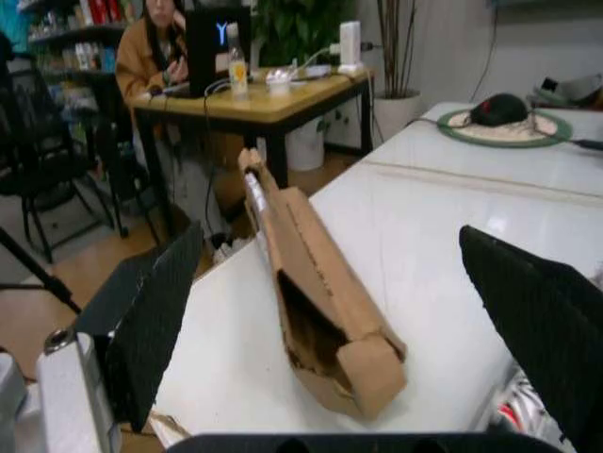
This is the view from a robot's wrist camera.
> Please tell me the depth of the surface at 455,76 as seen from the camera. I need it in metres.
2.187
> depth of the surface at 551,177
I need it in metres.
0.390
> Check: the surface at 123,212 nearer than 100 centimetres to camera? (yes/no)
no
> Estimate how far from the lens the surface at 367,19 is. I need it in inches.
96.9
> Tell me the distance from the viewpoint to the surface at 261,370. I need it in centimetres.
21.6
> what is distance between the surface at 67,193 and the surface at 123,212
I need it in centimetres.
56.0
